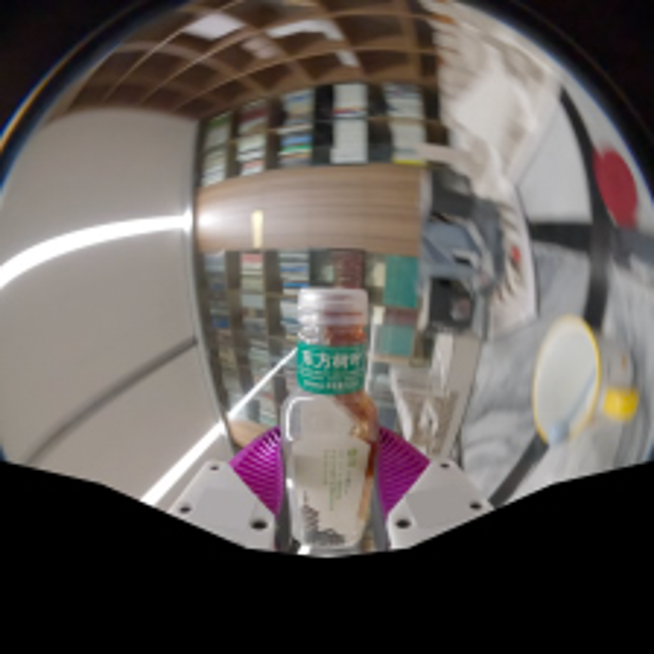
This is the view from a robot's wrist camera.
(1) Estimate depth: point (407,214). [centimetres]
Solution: Around 181 centimeters
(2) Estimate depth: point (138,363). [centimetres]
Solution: Around 215 centimeters
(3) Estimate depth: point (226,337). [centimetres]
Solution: Around 287 centimeters
